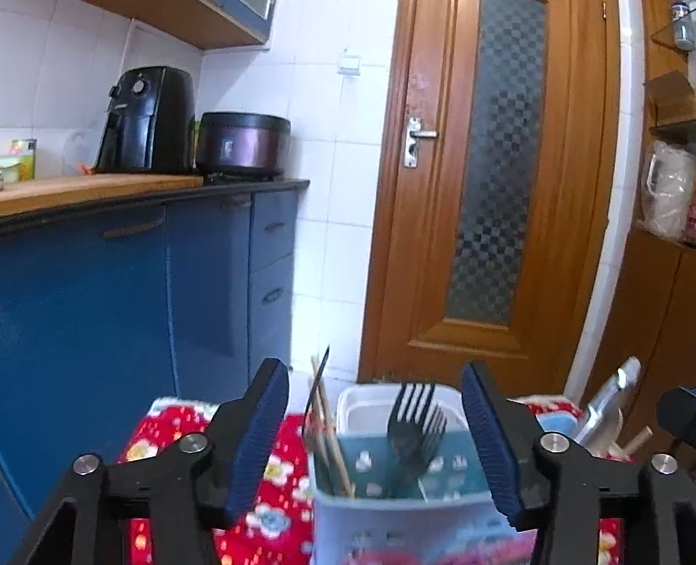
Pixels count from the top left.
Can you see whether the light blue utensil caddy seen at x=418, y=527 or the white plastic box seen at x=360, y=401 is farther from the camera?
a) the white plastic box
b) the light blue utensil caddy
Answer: a
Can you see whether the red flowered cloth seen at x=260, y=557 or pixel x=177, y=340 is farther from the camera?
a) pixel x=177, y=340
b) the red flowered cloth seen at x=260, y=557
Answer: a
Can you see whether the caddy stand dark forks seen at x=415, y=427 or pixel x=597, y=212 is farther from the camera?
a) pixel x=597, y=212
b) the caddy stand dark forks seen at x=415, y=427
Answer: a
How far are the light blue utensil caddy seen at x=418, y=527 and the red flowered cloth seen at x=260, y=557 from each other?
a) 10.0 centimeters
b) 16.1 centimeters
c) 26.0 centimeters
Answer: b
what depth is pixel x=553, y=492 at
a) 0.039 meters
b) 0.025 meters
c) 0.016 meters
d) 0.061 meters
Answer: d
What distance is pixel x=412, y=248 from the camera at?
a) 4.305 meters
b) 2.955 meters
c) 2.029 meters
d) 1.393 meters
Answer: d
